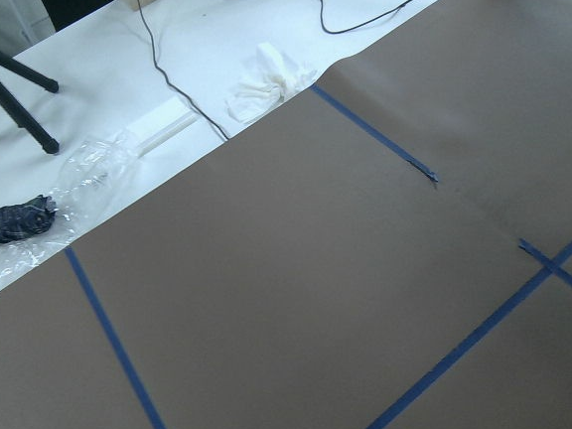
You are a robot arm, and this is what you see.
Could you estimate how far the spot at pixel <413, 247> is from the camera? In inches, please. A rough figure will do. 20 in
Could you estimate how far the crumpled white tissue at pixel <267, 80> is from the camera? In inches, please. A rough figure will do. 34 in
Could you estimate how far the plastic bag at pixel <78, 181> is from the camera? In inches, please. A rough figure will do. 29 in
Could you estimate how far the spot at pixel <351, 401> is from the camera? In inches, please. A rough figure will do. 17 in
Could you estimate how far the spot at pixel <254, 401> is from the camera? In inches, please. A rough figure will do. 18 in
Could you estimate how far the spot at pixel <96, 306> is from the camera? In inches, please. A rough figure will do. 21 in
